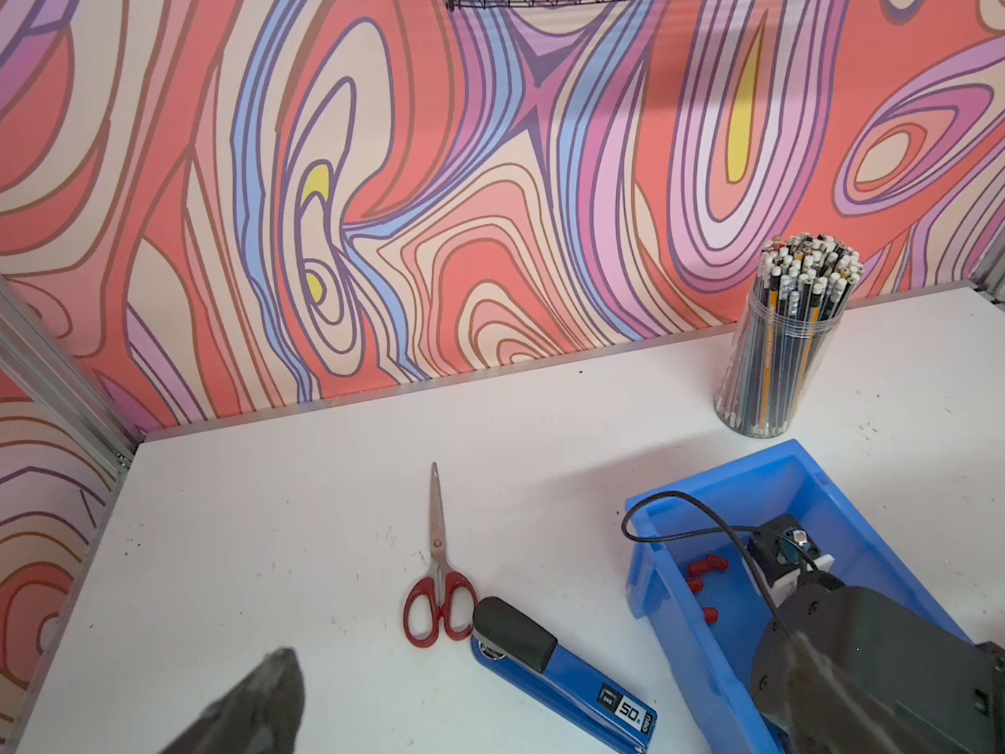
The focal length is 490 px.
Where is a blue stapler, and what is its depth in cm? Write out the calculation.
Location: (517, 648)
Endpoints: (472, 618), (649, 739)
Size in pixels = √((649 - 472)² + (739 - 618)²) = 214 px
Actual size ≈ 14.3 cm
Depth = focal length × actual size / size in pixels = 490 × 14.3 / 214 = 32.7 cm
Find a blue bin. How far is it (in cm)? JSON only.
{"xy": [775, 481], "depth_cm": 39.8}
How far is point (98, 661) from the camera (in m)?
0.41
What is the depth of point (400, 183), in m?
0.48
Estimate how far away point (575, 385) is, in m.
0.60
